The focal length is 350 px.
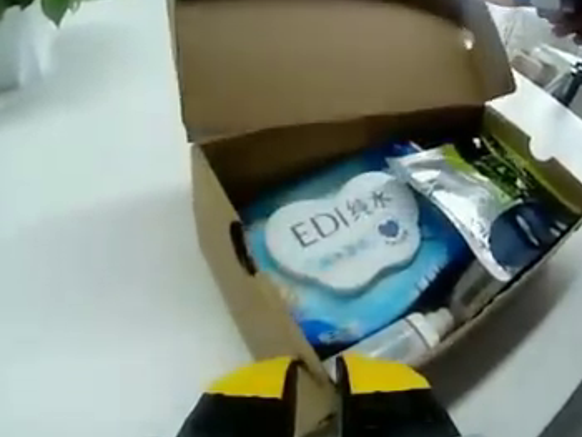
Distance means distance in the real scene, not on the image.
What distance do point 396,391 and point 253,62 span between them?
19.5 centimetres

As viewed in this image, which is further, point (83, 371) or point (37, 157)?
point (37, 157)

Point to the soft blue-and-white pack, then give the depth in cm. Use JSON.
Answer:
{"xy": [350, 240], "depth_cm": 22.4}

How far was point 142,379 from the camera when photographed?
0.593ft

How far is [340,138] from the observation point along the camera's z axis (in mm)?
246

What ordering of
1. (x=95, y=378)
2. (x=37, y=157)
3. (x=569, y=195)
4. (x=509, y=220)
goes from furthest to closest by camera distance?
(x=37, y=157)
(x=569, y=195)
(x=509, y=220)
(x=95, y=378)

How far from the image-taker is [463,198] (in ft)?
0.735

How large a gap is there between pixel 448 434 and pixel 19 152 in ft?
1.394

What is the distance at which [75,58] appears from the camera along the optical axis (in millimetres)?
463

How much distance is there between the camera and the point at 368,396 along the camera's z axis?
0.271 feet

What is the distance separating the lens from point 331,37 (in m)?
0.229

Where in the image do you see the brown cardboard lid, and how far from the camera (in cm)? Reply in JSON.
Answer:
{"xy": [323, 14], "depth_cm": 22.5}

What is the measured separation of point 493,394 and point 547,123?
0.620 meters

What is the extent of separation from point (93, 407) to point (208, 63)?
0.708ft

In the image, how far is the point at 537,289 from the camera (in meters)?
0.262

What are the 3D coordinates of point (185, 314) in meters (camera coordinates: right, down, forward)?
(-0.069, 0.063, 0.216)

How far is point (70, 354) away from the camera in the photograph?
18.0 centimetres

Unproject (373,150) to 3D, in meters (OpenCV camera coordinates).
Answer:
(0.064, -0.053, 0.267)

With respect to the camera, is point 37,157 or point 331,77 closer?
point 331,77
